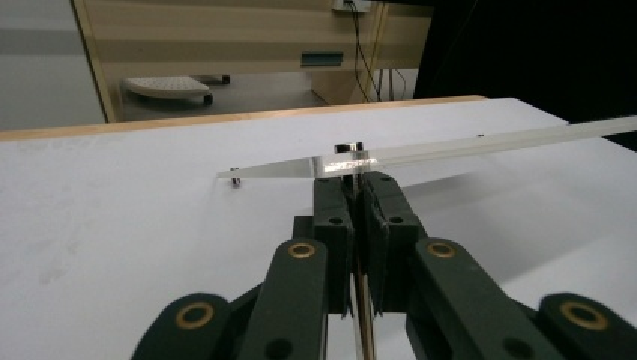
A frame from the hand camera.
### Depth of the surface at (544, 275) from the viewer?
A: 24.7 cm
B: 15.5 cm
A

### Depth of the surface at (175, 180) from the viewer?
A: 28.7 cm
B: 56.4 cm
A

### Depth of the surface at (290, 216) from the viewer?
A: 26.6 cm
B: 43.3 cm
A

### Depth of the surface at (592, 201) from the viewer?
A: 129.0 cm
B: 34.0 cm
C: 66.2 cm
B

